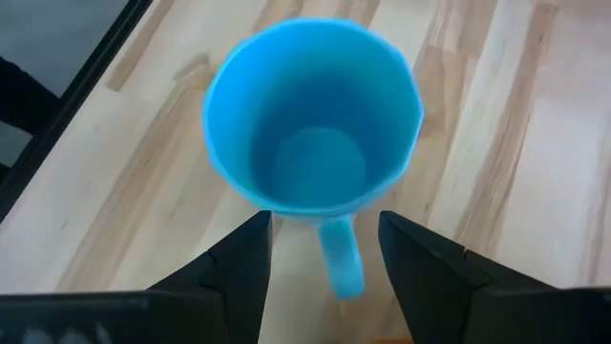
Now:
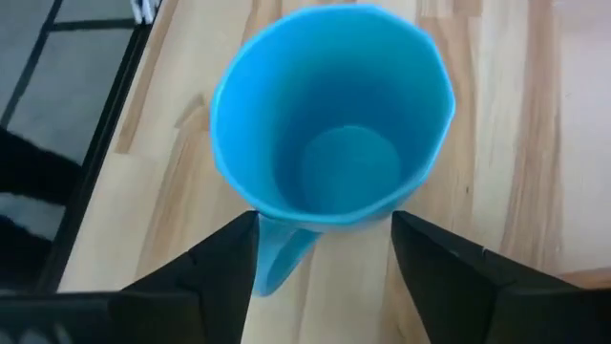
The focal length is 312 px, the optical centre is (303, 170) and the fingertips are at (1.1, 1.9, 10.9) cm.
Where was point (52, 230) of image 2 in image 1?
[13, 156]
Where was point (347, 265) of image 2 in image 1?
[307, 246]
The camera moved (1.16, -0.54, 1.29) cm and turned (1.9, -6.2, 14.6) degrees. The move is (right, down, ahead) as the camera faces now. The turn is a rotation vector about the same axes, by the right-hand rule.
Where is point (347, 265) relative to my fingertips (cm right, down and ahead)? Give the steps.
Same point in image 1: (307, 246)
Lens distortion: small
Without the rotation = (307, 246) rotated by (-1.9, 6.2, -14.6) degrees = (362, 250)
Shift in x = 362 - 347 = 15 px
Pixels from centre = 362 - 303 = 59 px
Depth = (focal length · move right - pixels from centre · move ahead) / shift = (312 · 1.16 - 59 · 1.29) / 15 = (361.92 - 76.11) / 15 = 285.81 / 15 = 19.1 cm
Right of the camera = (x - centre x) · depth / focal length = (347 - 303) · 19.1 / 312 = 2.7 cm
Down from the camera = (y - centre y) · depth / focal length = (265 - 170) · 19.1 / 312 = 5.8 cm
Offset = (right, down, depth) - fingertips = (2.7, 5.8, 19.1) - (1.1, 1.9, 10.9) = (1.6, 3.9, 8.2) cm
Between the fingers? no
